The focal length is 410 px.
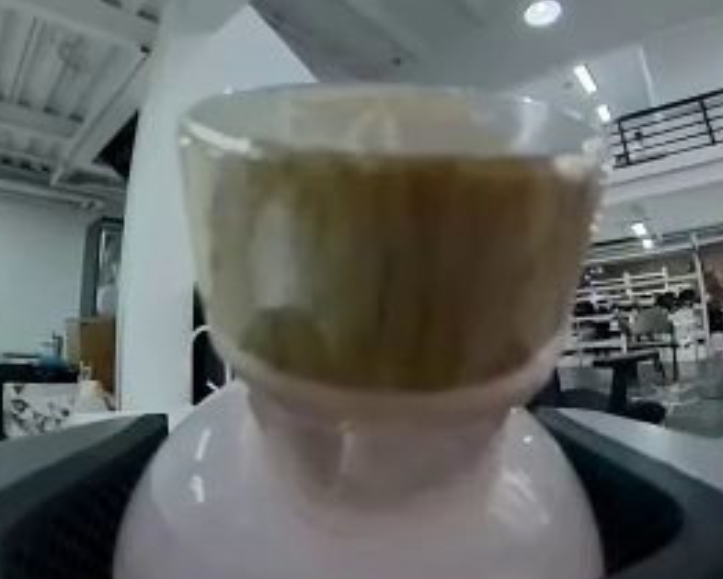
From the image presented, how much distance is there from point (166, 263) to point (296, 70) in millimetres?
2711

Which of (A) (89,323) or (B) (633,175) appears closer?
(A) (89,323)

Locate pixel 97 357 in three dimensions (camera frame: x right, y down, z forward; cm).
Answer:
(-160.9, 46.2, 234.6)

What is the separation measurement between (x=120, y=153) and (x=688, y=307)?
7726 millimetres

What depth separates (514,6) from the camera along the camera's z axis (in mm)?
6048

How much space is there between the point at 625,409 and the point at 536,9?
5873mm

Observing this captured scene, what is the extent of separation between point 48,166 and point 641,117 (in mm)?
8322

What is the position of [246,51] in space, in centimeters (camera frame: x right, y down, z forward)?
(-99.0, -201.8, 311.1)

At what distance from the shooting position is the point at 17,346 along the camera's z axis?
12.211ft

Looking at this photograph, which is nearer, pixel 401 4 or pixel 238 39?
pixel 238 39

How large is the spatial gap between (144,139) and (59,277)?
10.923 feet

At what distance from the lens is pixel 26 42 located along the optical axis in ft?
6.500

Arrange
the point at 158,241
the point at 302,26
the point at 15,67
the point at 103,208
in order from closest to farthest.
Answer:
the point at 158,241 → the point at 15,67 → the point at 103,208 → the point at 302,26

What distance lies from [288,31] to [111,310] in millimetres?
5580

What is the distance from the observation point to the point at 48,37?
198.0 cm

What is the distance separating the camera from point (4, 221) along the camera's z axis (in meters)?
3.595

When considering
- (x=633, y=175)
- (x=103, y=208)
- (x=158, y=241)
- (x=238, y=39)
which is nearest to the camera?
(x=158, y=241)

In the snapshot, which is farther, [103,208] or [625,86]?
[625,86]

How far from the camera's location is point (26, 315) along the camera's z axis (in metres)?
3.790

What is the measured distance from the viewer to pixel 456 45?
22.371ft

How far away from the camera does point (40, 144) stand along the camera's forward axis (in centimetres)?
333.5

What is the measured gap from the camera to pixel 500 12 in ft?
20.344

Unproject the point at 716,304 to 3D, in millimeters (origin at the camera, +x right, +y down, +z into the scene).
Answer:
(5558, 443, 5515)
